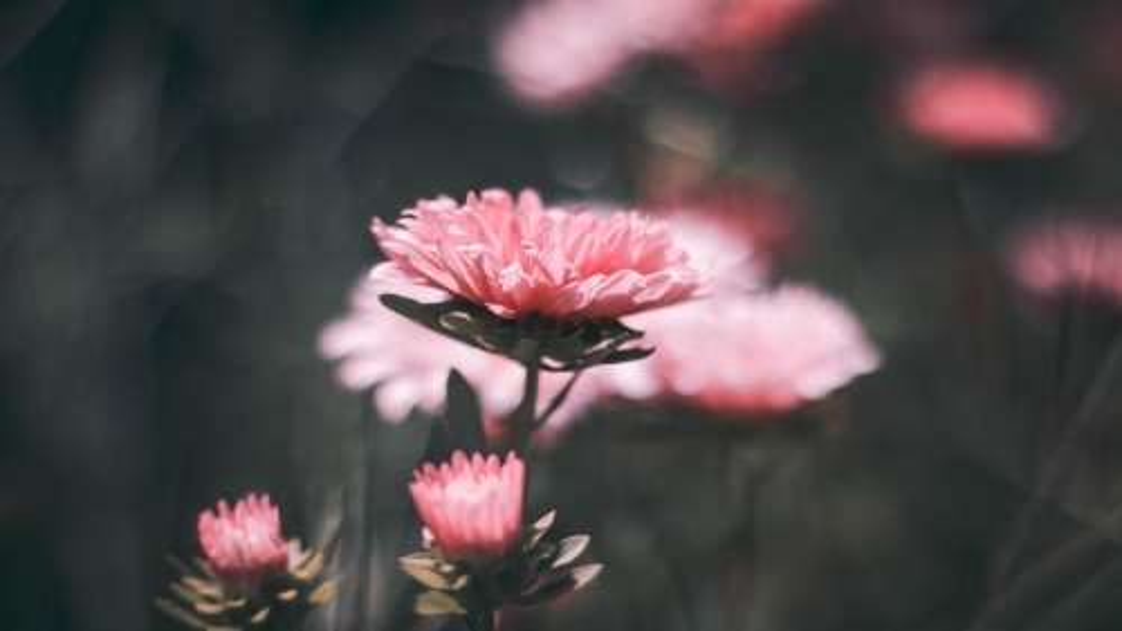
At what distance from the camera does the background flower at pixel <755, 351> appear in cm? A rough figure will do.
Answer:
33 cm
